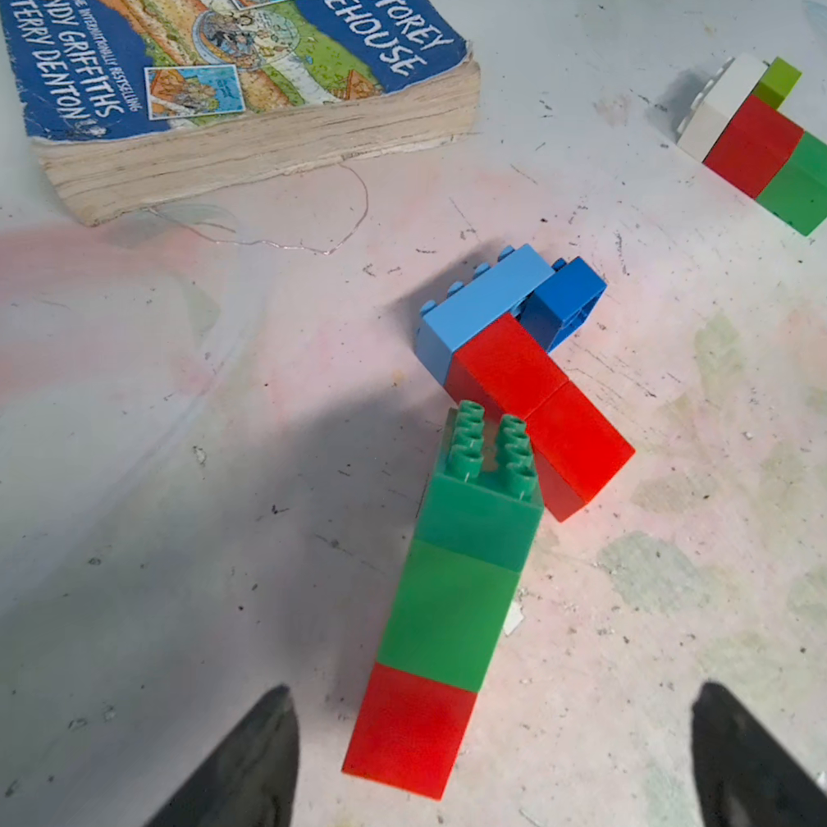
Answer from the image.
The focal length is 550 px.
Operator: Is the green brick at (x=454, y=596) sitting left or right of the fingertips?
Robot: left
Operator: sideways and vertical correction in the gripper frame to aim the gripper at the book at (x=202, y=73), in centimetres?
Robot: left 13.2 centimetres and up 9.1 centimetres
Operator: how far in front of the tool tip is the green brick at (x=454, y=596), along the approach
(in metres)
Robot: 0.041 metres
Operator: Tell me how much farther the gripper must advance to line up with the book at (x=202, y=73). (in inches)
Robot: 8.7 inches
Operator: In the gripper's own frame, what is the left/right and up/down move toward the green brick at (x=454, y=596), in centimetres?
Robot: left 1.0 centimetres and down 2.3 centimetres
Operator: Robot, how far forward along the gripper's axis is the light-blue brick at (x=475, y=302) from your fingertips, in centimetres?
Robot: 15.9 centimetres
